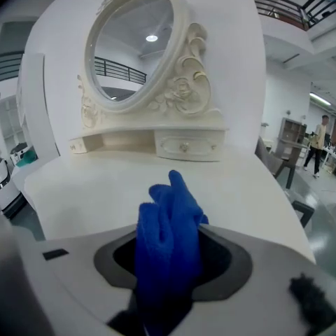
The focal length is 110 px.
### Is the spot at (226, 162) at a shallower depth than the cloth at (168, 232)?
no

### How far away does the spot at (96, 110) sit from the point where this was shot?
about 44.2 cm

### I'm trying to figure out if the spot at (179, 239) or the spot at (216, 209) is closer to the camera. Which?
the spot at (179, 239)

